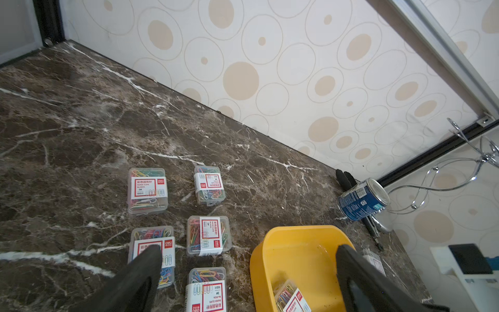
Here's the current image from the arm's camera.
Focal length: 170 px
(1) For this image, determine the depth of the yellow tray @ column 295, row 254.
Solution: 36.0 centimetres
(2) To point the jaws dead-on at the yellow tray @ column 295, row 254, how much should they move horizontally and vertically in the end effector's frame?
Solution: Right: 9.9 centimetres, then down: 24.4 centimetres
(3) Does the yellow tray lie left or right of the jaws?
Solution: Right
